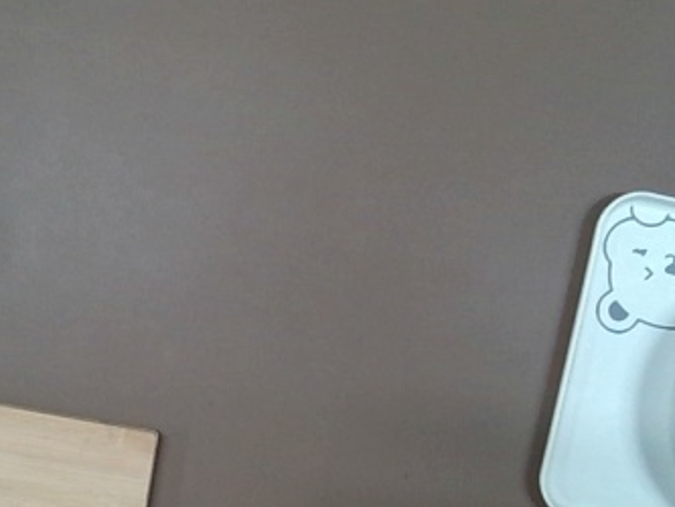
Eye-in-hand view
Could you estimate how far the point at (51,376) is from the camera in cm?
Answer:
60.2
What's the depth of the point at (495,487) in this frame in cm?
Answer:
63.0
Along the viewing direction, how far away is the point at (471,13) in cm?
Answer:
65.2
Find the real distance, not the image one, between the point at (388,9) and the point at (51,376). Give it in cm.
Answer:
39.3
If you measured straight from the point at (495,487) to the point at (491,437) with a ruler, what would you get in cm?
Answer:
4.1
How far does the point at (317,398) lie from the point of view of this shot in cm?
Answer:
62.1
Give me the range from the camera to the point at (388,9). Give it in cm.
Answer:
64.6
